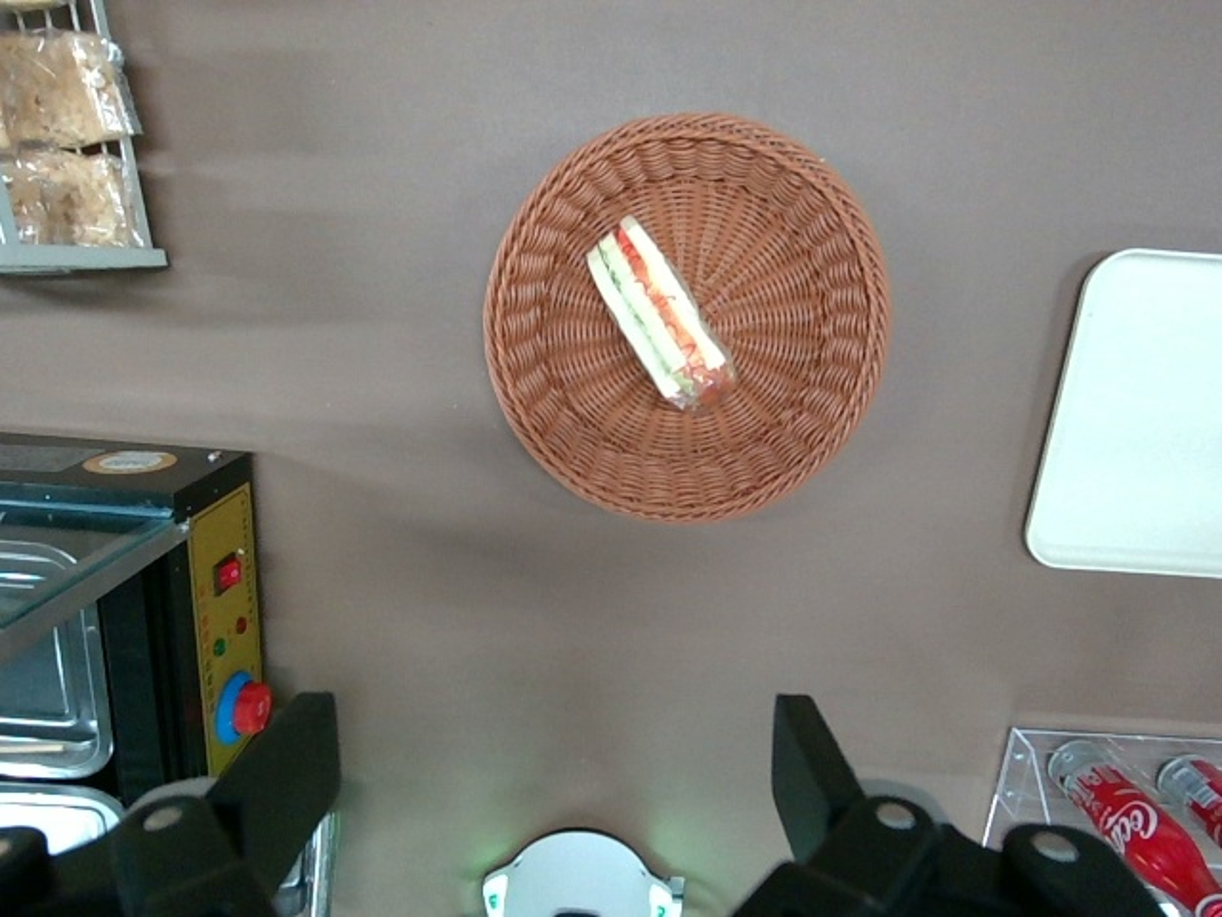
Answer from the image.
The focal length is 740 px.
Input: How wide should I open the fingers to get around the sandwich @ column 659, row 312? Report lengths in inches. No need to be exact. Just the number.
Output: 2
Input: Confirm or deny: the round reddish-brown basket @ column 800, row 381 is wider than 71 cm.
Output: No.
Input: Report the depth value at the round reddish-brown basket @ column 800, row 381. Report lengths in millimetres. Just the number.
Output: 584
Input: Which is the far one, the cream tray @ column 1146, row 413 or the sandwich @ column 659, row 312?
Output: cream tray
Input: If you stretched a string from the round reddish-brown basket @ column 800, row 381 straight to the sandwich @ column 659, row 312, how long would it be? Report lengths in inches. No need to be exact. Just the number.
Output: 6
